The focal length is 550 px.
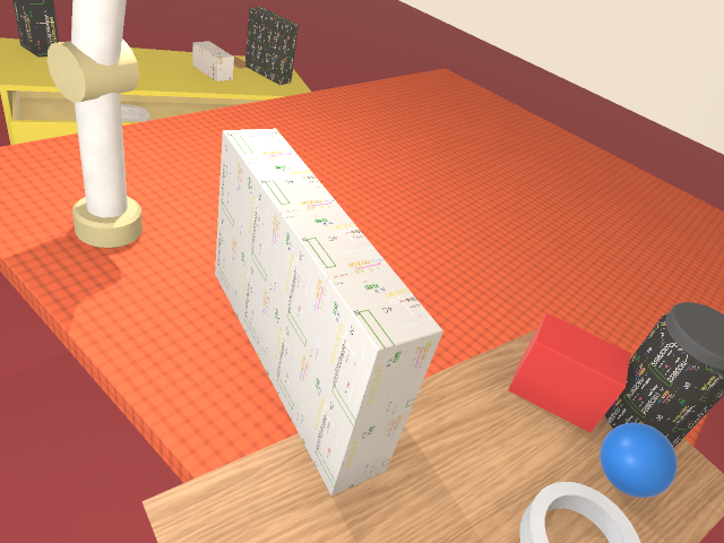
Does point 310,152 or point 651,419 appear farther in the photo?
point 310,152

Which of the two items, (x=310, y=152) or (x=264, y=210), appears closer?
(x=264, y=210)

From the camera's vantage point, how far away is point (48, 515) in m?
1.24

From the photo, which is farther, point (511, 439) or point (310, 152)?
point (310, 152)

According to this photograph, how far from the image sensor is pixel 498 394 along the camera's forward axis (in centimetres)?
59.7

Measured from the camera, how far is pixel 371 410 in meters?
0.41

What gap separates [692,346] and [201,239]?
555 mm

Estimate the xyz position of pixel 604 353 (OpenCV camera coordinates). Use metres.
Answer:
(0.252, 0.085, 0.562)

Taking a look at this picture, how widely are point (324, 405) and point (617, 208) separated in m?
0.80

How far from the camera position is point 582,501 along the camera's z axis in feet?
1.62

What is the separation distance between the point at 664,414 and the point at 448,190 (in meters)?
0.51

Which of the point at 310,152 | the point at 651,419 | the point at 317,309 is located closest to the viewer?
the point at 317,309

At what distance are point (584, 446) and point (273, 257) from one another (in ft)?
1.22

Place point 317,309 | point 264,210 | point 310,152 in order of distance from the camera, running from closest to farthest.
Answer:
point 317,309 < point 264,210 < point 310,152

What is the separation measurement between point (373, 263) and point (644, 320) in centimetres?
51.5

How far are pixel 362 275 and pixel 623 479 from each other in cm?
31.8

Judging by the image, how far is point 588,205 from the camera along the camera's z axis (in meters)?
1.00

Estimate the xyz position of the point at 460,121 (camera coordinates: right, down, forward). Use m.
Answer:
(0.212, -0.322, 1.181)

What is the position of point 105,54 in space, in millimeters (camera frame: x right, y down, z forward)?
(-235, -200, 529)

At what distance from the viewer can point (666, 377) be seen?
0.52 meters

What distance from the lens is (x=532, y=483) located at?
1.698ft

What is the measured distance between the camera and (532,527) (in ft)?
1.50

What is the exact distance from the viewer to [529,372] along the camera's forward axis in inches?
22.71
